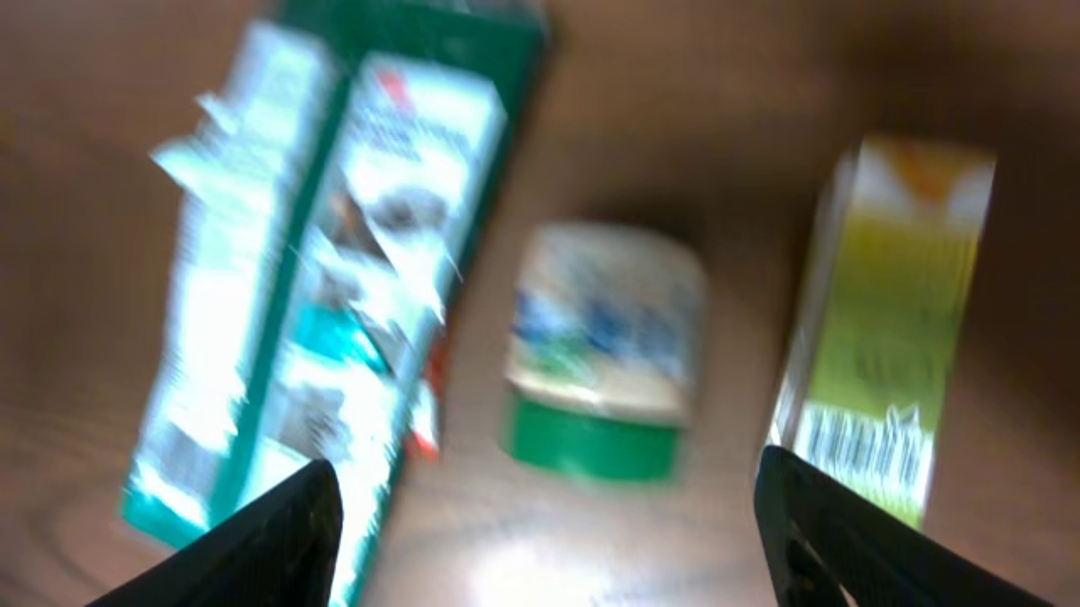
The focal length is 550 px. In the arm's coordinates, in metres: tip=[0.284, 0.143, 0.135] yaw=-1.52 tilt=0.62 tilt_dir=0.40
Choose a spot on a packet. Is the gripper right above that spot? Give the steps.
Packet: at (355, 213)
Where the gripper would land: (596, 449)
Offset right in the picture ≈ -0.105 m
Offset up in the picture ≈ 0.091 m
Picture right, in the arm's axes = (cos(yaw), sin(yaw)) = (cos(-1.52), sin(-1.52)) = (0.051, -0.999)
Picture up, in the arm's axes = (-sin(yaw), cos(yaw)) = (0.999, 0.051)
Move = offset right * picture right + offset up * picture up = -0.105 * (0.051, -0.999) + 0.091 * (0.999, 0.051) = (0.086, 0.110) m
Goal = tip + move = (0.284, 0.143) + (0.086, 0.110) = (0.370, 0.253) m
Length of the move = sqrt(0.086^2 + 0.110^2) = 0.140 m
Lined up (within 0.02 m)? 0.140 >= 0.02, so no
